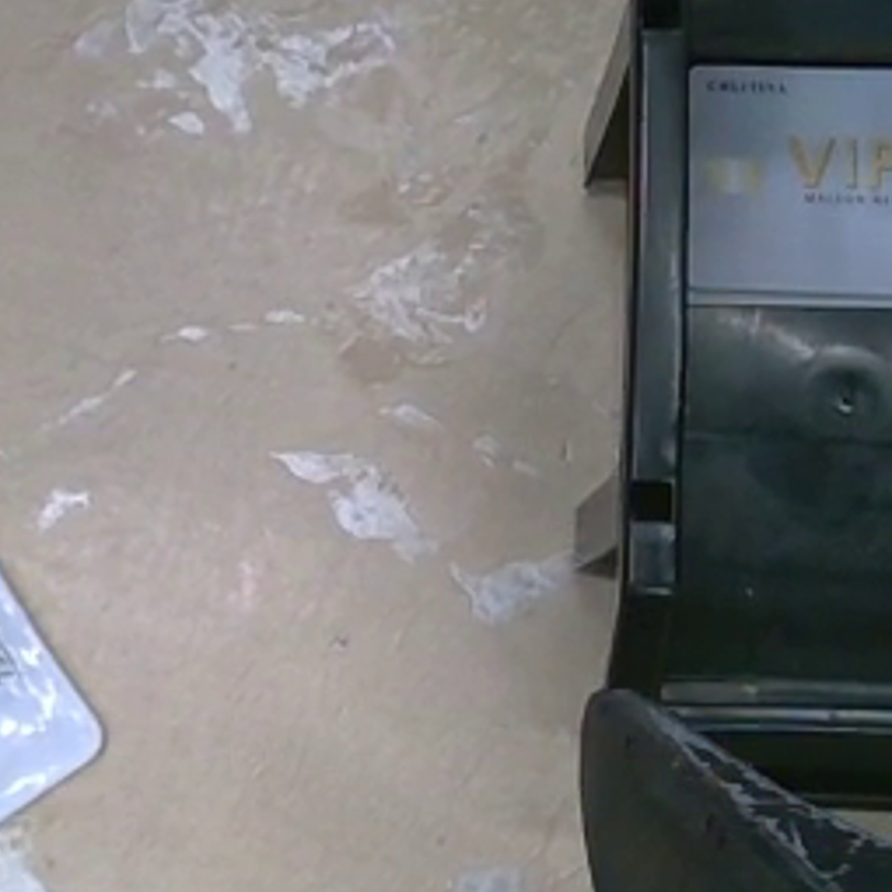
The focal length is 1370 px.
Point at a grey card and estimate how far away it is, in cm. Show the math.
Pixel: (879, 183)
Edges: (877, 302), (881, 71)
Size in pixels = √((881 − 877)² + (302 − 71)²) = 231 px
True size ≈ 5.4 cm
Distance from the camera = focal length × true size / size in pixels = 1370 × 5.4 / 231 = 32.0 cm
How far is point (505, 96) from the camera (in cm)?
32.8
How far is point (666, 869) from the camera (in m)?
0.114
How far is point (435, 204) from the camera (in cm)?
32.6
